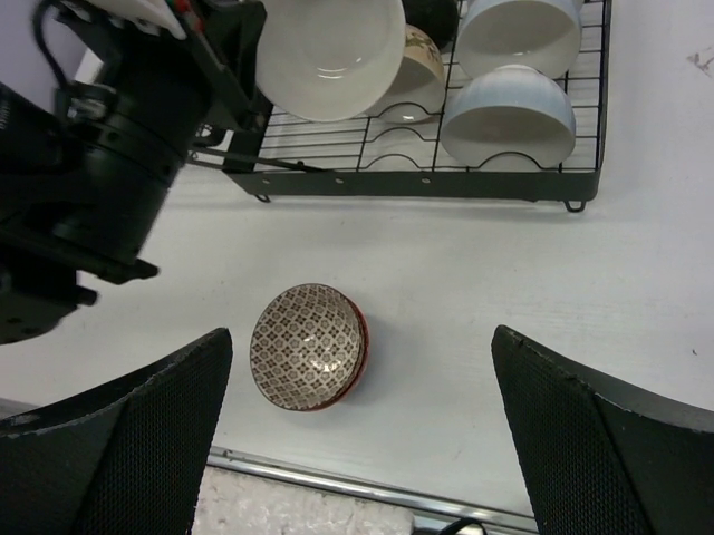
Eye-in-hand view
the spot at (355, 167) z-depth: 52 centimeters.
the spot at (604, 216) distance from lens: 41 centimeters.
camera-nearest of the spot at (34, 347) and the spot at (480, 402): The spot at (480, 402).
the spot at (354, 151) z distance from camera: 54 centimeters.
distance camera to the spot at (94, 143): 20 centimeters.
the spot at (19, 156) distance from viewpoint: 18 centimeters.
